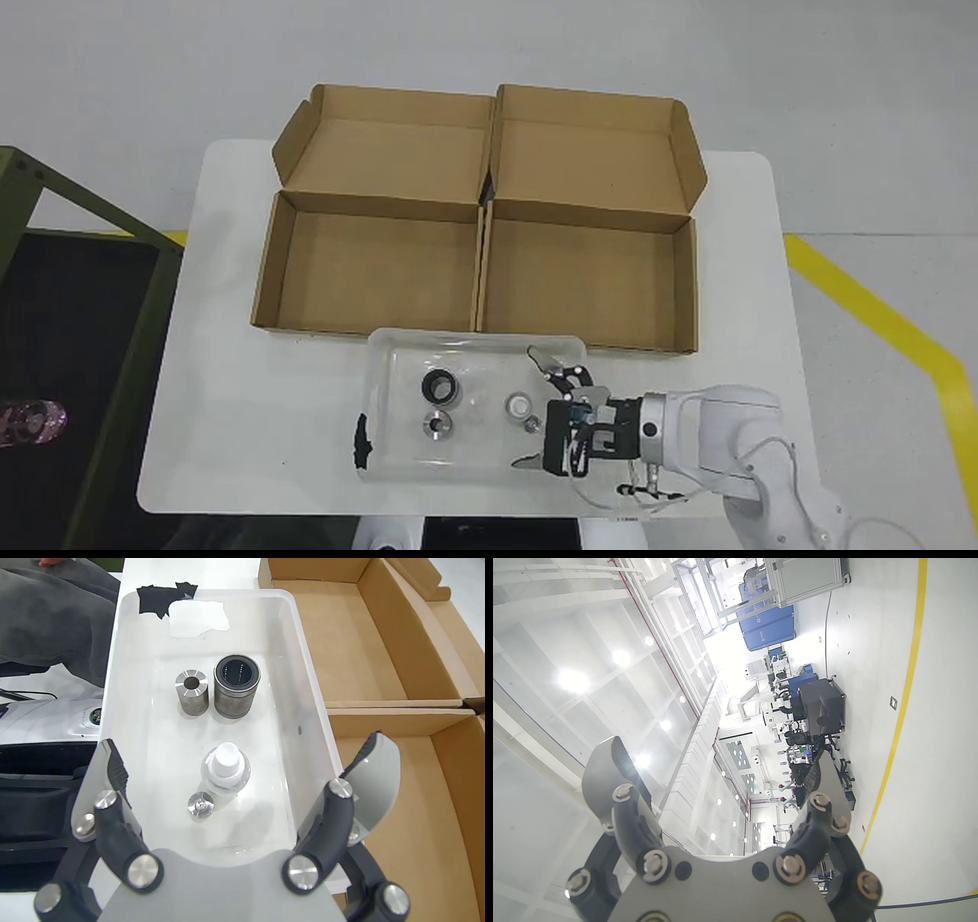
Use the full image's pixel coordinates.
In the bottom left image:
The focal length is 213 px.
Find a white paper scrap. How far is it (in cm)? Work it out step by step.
Position in the image: (198, 617)
Opposite edges: (168, 620), (227, 616)
Apparent size = √((227 − 168)² + (620 − 616)²) = 59 px
Real size ≈ 7.3 cm
Distance from the camera = focal length × real size / apparent size = 213 × 7.3 / 59 = 26.4 cm
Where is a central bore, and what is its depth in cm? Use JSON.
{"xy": [191, 683], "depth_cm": 25.6}
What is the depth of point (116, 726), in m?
0.187
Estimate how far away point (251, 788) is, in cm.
25.5
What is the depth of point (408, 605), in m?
0.308
